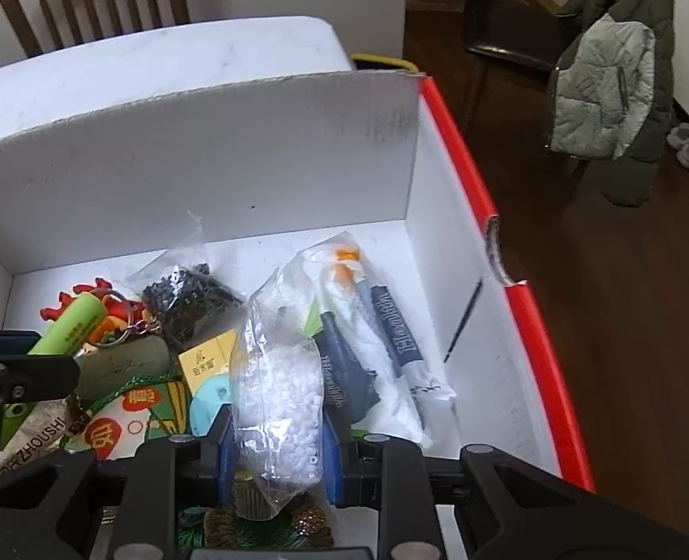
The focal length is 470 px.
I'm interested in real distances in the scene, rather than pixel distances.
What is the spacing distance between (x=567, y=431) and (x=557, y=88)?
3.625 feet

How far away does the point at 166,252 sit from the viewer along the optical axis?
0.928 ft

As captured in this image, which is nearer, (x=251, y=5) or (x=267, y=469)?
(x=267, y=469)

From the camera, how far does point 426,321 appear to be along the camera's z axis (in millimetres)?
262

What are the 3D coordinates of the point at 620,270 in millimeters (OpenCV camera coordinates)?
(826, -37, 1235)

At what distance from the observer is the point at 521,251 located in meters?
1.261

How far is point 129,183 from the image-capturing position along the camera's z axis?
0.784 ft

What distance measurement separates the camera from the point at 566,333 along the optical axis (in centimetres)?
112.5

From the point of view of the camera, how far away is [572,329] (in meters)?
1.131

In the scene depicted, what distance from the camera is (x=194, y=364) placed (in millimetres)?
210

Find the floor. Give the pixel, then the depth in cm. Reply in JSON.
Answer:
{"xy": [662, 388], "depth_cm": 103.8}

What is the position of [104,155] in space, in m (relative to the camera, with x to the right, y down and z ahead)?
(-0.124, -0.068, 0.220)

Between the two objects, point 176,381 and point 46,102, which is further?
point 46,102

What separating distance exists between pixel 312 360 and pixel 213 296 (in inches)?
4.58

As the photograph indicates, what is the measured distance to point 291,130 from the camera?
23.3 cm

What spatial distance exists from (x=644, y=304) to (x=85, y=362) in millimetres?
1399

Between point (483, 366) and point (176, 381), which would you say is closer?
point (483, 366)

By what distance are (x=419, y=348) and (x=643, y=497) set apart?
106.0 centimetres
